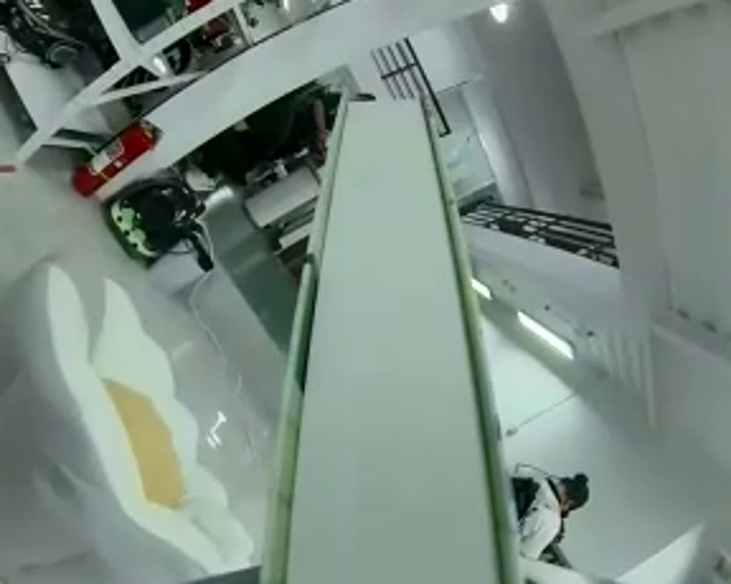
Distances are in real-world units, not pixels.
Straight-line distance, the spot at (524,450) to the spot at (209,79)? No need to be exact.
Around 14 feet.
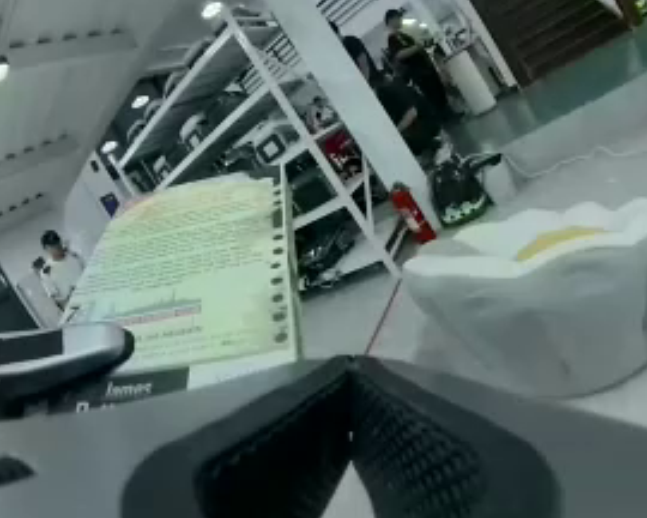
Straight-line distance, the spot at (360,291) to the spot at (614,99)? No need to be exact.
Around 7 feet.
